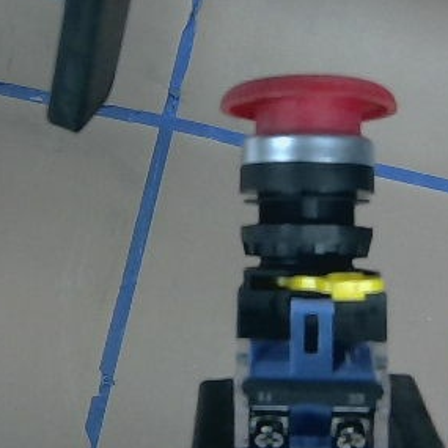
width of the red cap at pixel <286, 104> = 1.2 cm
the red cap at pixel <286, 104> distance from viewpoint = 15.7 cm
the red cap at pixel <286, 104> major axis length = 3.8 cm
